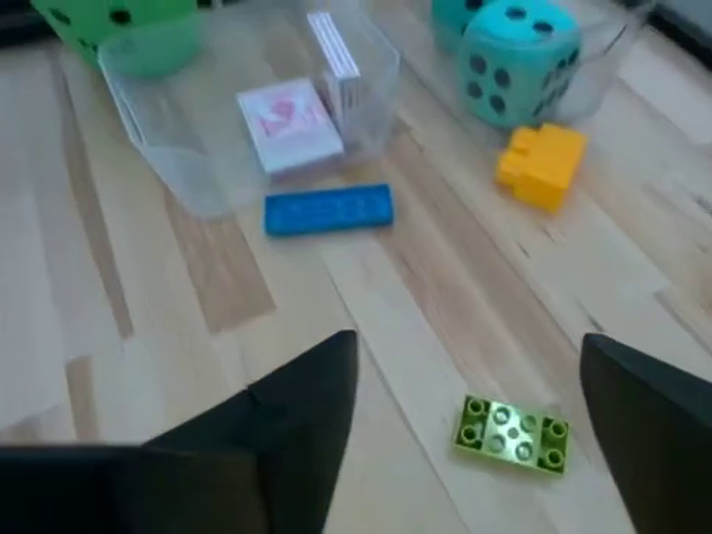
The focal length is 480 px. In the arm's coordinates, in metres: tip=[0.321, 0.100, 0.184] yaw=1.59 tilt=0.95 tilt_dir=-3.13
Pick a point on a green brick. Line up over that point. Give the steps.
Green brick: at (512, 435)
Spot straight below the gripper: (437, 496)
Error right in the image ~ 0.043 m
Error up in the image ~ 0.029 m
Image right, in the arm's axes = (cos(yaw), sin(yaw)) = (cos(1.59), sin(1.59)) = (-0.019, 1.000)
Image up, in the arm's axes = (-sin(yaw), cos(yaw)) = (-1.000, -0.019)
Move = error right * image right + error up * image up = 0.043 * (-0.019, 1.000) + 0.029 * (-1.000, -0.019) = (-0.030, 0.042) m
Target = tip + move = (0.321, 0.100) + (-0.030, 0.042) = (0.291, 0.142) m
Distance to move = sqrt((-0.030)**2 + 0.042**2) = 0.052 m
Lined up already (within 0.02 m)? 0.052 >= 0.02, so no
